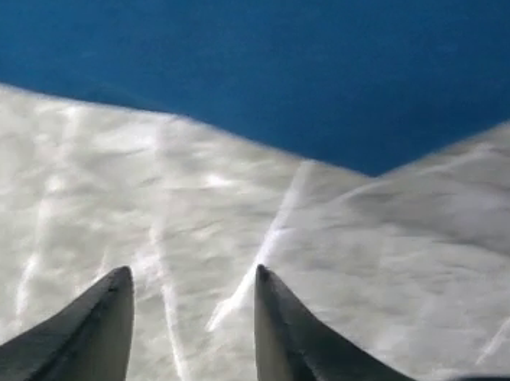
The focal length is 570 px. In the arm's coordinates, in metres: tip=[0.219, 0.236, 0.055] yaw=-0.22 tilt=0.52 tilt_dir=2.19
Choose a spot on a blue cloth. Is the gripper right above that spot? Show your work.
Blue cloth: at (347, 18)
Where the gripper would land: (251, 206)
Error right in the picture ≈ 0.026 m
Error up in the picture ≈ 0.062 m
Picture right, in the arm's axes = (cos(yaw), sin(yaw)) = (cos(-0.22), sin(-0.22)) = (0.976, -0.218)
Picture up, in the arm's axes = (-sin(yaw), cos(yaw)) = (0.218, 0.976)
Move = error right × picture right + error up × picture up = 0.026 × (0.976, -0.218) + 0.062 × (0.218, 0.976) = (0.039, 0.055) m
Goal = tip + move = (0.219, 0.236) + (0.039, 0.055) = (0.258, 0.291) m
Distance to move = √(0.039² + 0.055²) = 0.067 m
Lined up (within 0.02 m)? 0.067 ≥ 0.02, so no
